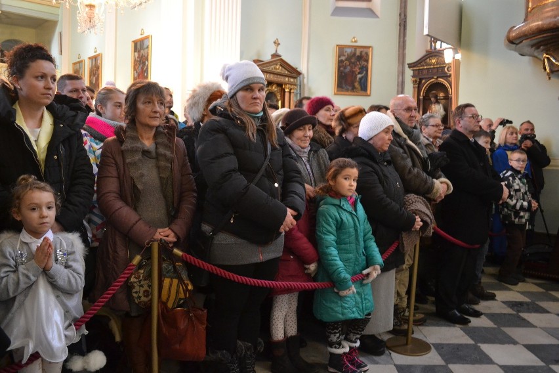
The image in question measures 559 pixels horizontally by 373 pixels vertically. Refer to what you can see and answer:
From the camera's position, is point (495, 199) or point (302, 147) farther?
point (495, 199)

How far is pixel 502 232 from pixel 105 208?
4.69 m

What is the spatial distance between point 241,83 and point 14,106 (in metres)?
1.20

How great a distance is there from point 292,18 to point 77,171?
12671mm

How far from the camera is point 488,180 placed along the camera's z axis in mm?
4289

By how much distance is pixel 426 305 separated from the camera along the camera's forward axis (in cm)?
478

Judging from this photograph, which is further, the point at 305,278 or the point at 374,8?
the point at 374,8

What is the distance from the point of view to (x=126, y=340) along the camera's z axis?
2.78 m

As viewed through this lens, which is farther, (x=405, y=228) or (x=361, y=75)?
(x=361, y=75)

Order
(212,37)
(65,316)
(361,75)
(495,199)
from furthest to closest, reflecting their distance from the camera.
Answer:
1. (361,75)
2. (212,37)
3. (495,199)
4. (65,316)

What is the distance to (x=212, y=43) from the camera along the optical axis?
9977 millimetres

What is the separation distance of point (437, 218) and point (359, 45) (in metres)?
11.1

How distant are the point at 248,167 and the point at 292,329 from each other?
1180mm

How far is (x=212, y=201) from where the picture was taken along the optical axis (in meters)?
2.78

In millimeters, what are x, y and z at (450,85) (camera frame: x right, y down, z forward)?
(4779, -2816, 13875)

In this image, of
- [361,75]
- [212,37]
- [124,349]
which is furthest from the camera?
[361,75]

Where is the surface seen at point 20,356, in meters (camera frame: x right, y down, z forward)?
(-1.18, 0.77, 2.26)

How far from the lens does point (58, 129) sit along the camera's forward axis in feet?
8.64

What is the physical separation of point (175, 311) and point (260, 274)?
53 cm

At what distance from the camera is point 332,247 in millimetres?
3084

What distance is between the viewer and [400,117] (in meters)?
4.31

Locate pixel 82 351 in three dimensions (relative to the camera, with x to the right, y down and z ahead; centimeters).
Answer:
(-105, 88, 264)

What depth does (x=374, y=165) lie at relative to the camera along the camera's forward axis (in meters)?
3.51
